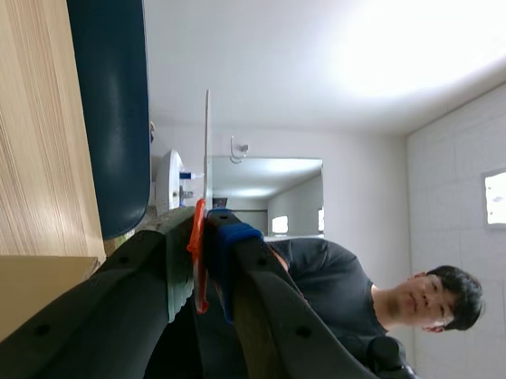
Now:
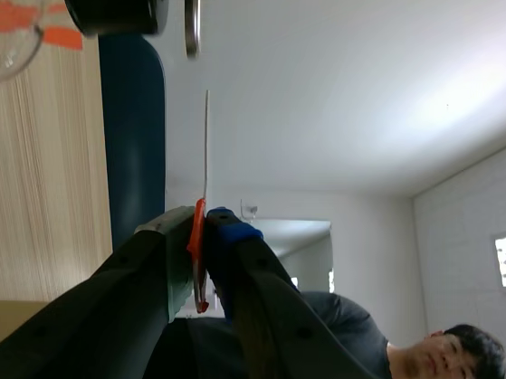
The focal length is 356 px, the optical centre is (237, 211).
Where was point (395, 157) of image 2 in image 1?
[391, 92]
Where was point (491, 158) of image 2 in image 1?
[489, 93]
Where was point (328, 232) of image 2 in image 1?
[319, 170]
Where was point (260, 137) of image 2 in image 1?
[250, 69]
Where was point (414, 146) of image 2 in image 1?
[412, 80]
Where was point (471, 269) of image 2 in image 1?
[458, 207]
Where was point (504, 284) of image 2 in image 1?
[489, 221]
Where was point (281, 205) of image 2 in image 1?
[271, 144]
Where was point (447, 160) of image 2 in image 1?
[445, 95]
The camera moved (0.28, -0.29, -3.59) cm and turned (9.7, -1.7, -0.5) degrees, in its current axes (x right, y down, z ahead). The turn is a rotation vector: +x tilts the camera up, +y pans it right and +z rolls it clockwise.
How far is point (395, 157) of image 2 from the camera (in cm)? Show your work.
In image 1: (391, 92)
Lens distortion: small
Corrected for the turn = (391, 92) rotated by (-9.7, 1.7, 0.5) degrees = (398, 156)
Shift in x = 398 - 395 = 3 px, too small to triangulate
Estimated depth ≈ 222.4 cm
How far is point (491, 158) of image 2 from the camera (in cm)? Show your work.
In image 1: (489, 93)
Lens distortion: too large to triangulate
Estimated depth ≈ 212.2 cm
